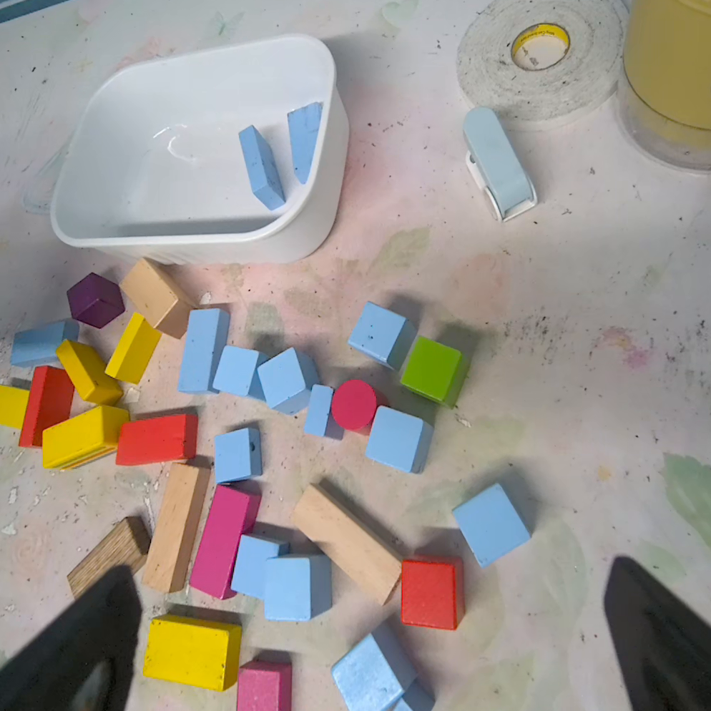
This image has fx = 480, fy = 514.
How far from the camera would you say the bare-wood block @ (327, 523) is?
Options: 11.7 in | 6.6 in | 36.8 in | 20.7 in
11.7 in
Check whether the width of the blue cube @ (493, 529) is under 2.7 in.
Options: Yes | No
Yes
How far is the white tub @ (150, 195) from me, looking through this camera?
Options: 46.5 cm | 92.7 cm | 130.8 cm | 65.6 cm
46.5 cm
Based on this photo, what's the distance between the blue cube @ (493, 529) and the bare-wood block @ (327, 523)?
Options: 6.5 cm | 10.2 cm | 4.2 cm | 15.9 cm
10.2 cm
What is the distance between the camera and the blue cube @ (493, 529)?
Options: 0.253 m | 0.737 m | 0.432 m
0.253 m
